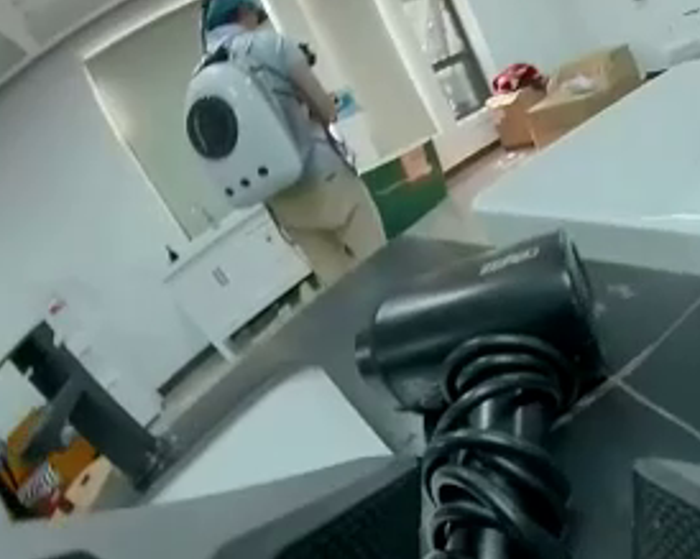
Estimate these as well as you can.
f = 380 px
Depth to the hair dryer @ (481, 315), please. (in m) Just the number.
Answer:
0.13
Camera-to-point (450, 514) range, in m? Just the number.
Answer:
0.10
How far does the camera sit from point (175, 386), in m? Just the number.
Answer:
3.44
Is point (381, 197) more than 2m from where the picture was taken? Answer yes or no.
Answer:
yes
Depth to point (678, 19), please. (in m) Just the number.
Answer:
2.43
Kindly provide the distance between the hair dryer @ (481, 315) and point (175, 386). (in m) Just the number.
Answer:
3.77
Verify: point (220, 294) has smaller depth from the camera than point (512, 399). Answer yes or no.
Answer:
no
